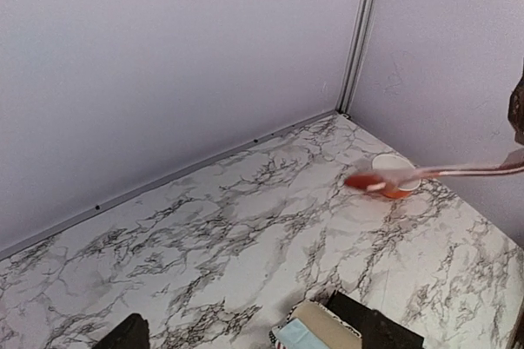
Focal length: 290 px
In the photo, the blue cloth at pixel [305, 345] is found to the right of the gripper.
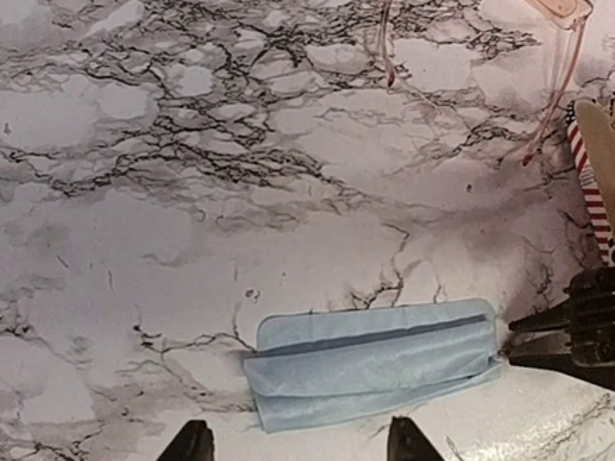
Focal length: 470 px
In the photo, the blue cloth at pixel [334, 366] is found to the right of the gripper.
